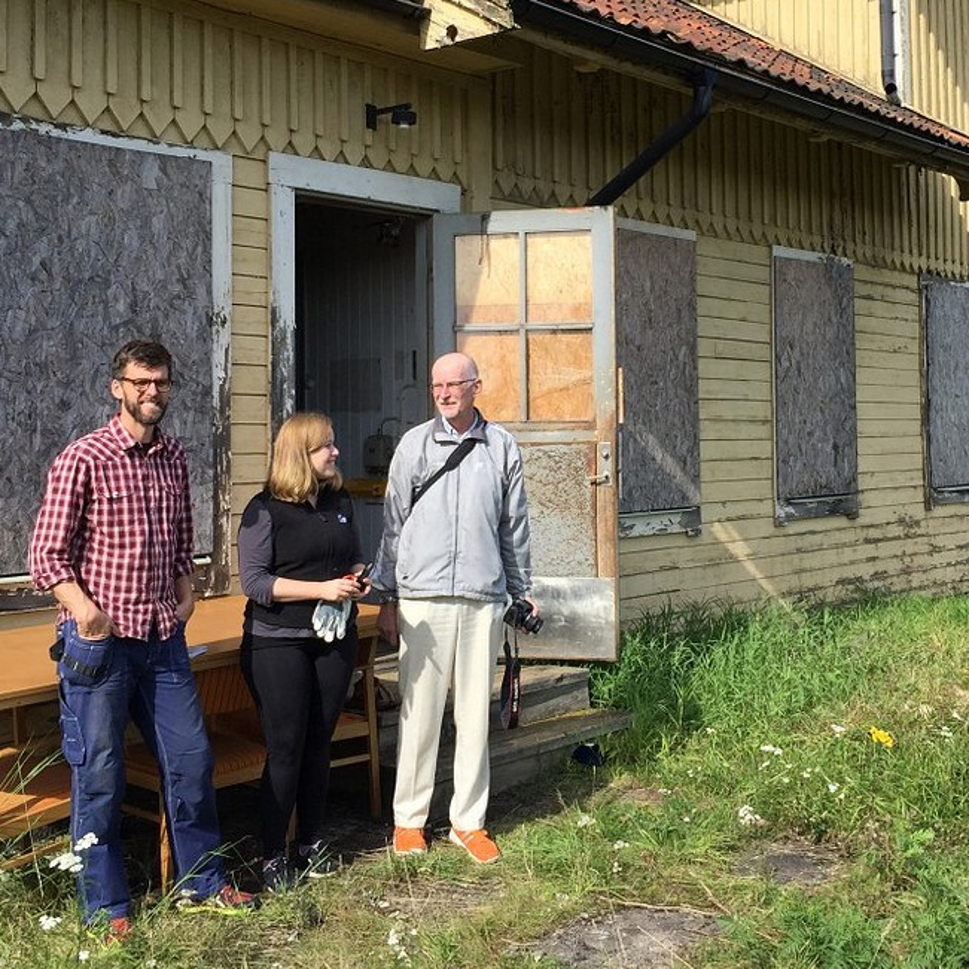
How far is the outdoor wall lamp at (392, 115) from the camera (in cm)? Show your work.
Edges: (364, 117), (417, 116)
Real size ~ 25.2 cm
Size in the image = sqrt((417 - 364)**2 + (117 - 116)**2) = 53 px
Focal length ~ 1320 px
Depth = focal length * real size / size in the image = 1320 * 25.2 / 53 = 627.6 cm
